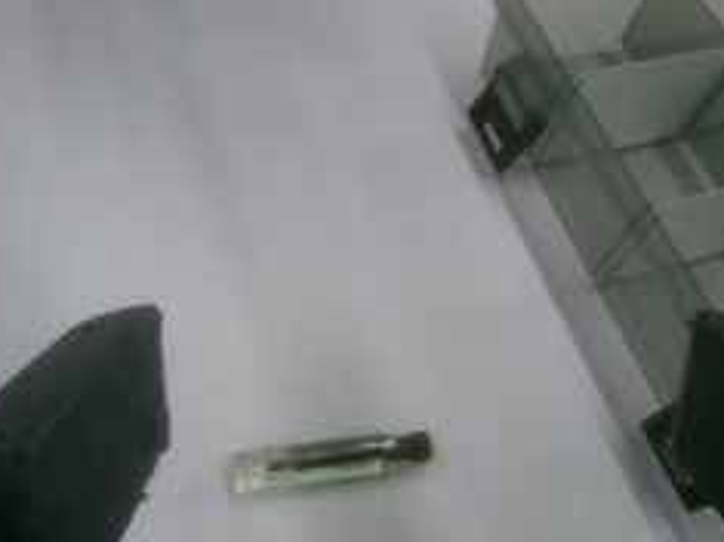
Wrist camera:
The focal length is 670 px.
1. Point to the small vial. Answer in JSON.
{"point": [328, 466]}
